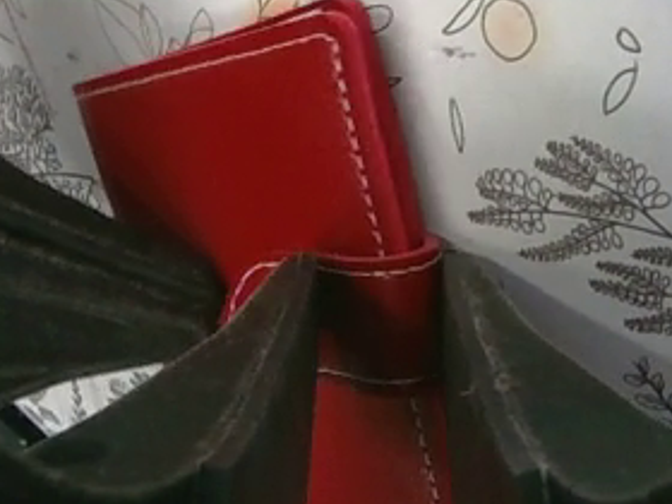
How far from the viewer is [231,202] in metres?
0.171

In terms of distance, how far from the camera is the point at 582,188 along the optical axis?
5.17 inches

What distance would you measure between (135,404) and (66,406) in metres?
0.200

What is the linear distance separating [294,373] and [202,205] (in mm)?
86

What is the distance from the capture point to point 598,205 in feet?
0.426

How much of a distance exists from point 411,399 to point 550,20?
0.066 m

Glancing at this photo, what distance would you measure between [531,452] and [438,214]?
81mm

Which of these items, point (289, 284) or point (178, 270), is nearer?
point (289, 284)

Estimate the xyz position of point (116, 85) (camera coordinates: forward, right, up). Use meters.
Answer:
(0.185, -0.043, 0.033)

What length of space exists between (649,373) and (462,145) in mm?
43

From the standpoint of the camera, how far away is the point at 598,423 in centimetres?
8.2

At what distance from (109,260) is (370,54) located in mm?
58

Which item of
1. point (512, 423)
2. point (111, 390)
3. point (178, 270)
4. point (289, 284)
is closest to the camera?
point (512, 423)

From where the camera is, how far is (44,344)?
0.165 metres

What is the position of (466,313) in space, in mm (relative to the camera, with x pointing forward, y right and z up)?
(117, 16, -7)

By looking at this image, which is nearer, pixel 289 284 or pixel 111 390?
pixel 289 284

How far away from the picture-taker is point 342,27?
141mm

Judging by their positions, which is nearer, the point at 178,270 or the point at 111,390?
the point at 178,270

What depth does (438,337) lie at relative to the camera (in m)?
0.152

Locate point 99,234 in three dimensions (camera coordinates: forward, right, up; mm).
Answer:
(164, -40, 3)

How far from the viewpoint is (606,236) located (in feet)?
0.430

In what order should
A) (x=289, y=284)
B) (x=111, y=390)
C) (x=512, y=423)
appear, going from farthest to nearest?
(x=111, y=390)
(x=289, y=284)
(x=512, y=423)

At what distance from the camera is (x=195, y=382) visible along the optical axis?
9.4 cm
